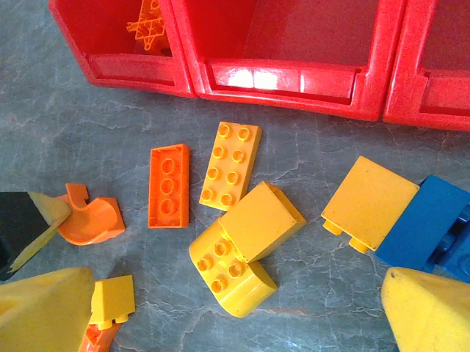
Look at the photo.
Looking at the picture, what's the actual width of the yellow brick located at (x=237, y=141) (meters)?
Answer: The yellow brick located at (x=237, y=141): about 0.032 meters.
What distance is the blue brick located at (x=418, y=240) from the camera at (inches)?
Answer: Estimated at 5.3 inches.
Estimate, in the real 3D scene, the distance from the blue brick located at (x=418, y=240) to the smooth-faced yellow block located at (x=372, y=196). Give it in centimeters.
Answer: I'd say 2.8 centimeters.
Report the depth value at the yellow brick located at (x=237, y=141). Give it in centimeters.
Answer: Roughly 20.7 centimeters.
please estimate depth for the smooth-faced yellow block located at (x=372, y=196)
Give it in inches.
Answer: 5.7 inches from the camera.
